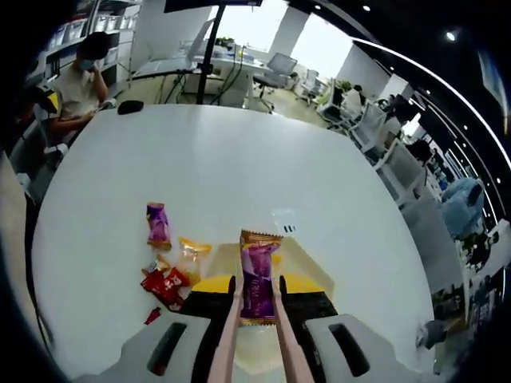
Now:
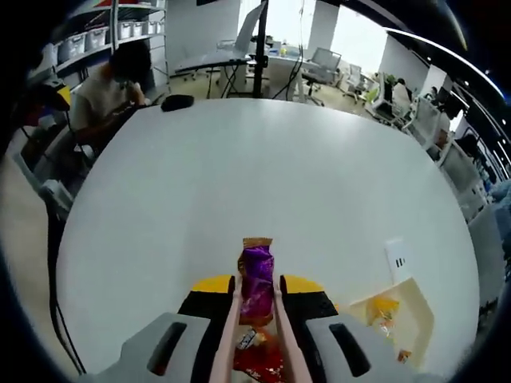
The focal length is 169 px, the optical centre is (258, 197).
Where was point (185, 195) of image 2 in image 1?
[128, 177]
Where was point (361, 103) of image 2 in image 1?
[313, 106]
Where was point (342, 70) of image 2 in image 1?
[299, 74]
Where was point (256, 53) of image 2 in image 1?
[203, 62]
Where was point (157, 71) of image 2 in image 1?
[121, 67]
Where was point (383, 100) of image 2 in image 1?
[331, 104]
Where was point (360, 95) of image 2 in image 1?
[313, 99]
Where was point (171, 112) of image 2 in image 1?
[126, 116]
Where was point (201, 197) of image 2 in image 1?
[138, 178]
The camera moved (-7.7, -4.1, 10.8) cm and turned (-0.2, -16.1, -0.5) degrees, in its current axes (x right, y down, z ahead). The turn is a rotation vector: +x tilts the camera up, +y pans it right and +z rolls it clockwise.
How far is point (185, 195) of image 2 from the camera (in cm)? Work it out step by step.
In image 1: (128, 177)
Lens distortion: too large to triangulate
Depth ≈ 22.3 cm
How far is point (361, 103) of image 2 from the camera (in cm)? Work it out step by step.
In image 1: (313, 106)
Lens distortion: too large to triangulate
Depth ≈ 299.9 cm
